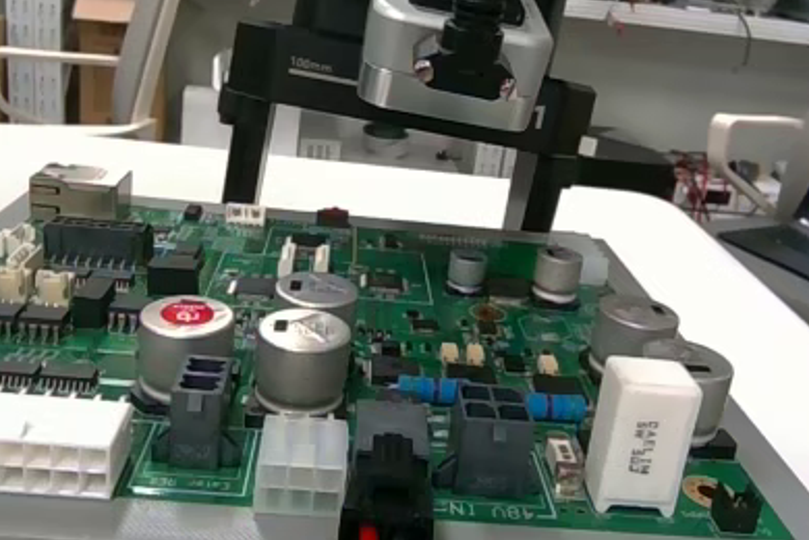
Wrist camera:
<question>Please, the length of the white relay located at column 637, row 430 (inches)? Roughly is fine. Reply in plain English.</question>
<answer>About 1 in.</answer>
<question>How far away does the white relay located at column 637, row 430 sit from the point where this was shot (inches)? Roughly is fine. Reply in plain English.</question>
<answer>Roughly 5 in.</answer>
